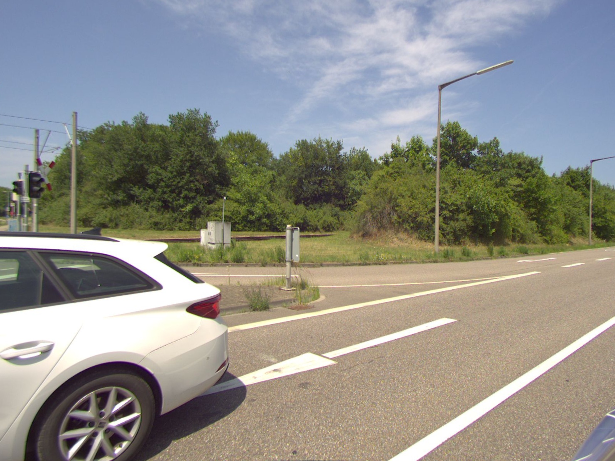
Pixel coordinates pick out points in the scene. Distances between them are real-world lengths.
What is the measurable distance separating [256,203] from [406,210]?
70.2 feet

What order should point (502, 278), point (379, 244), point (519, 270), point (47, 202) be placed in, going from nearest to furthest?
point (502, 278) → point (519, 270) → point (379, 244) → point (47, 202)

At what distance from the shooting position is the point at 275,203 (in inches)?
1788

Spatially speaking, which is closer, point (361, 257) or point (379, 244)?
point (361, 257)

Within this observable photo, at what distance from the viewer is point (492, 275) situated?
1277 cm

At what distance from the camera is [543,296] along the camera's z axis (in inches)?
336

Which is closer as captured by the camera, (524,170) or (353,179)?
(524,170)

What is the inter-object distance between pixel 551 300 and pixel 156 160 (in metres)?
42.2

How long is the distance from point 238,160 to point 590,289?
50.4 metres

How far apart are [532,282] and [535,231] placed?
91.9ft

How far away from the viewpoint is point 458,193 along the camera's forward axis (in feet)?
91.2

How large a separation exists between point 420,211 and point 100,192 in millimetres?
32774

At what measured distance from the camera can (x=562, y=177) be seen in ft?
160

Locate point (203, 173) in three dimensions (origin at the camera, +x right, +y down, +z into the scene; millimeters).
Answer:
(-11533, -6126, 42458)

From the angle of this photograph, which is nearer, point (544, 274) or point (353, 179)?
point (544, 274)

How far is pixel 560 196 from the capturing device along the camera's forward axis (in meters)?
33.7

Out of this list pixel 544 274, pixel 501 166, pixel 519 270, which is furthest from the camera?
pixel 501 166

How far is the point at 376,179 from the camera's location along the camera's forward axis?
2895 cm

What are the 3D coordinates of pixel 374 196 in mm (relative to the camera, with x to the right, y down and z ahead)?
(4993, -2426, 28297)

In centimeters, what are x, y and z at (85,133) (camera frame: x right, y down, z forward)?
(-3852, -1609, 6641)

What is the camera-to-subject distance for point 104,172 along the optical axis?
39777 mm

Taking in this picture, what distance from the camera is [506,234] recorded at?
28899 mm

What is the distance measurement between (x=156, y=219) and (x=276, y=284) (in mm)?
33239
